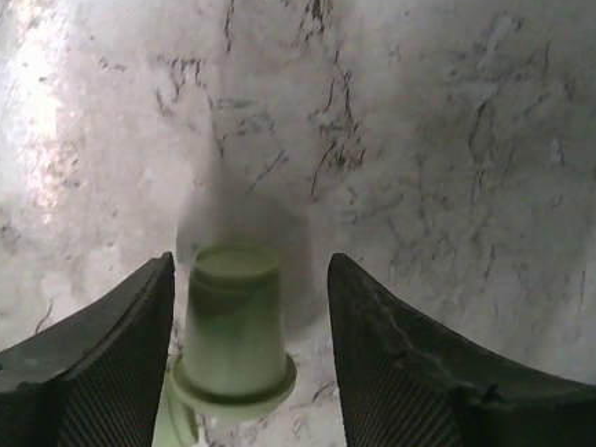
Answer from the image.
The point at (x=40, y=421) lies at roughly 2in from the camera.
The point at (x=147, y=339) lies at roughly 4in from the camera.
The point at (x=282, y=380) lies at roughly 6in from the camera.
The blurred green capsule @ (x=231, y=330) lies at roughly 6in from the camera.
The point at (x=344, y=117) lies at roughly 6in from the camera.
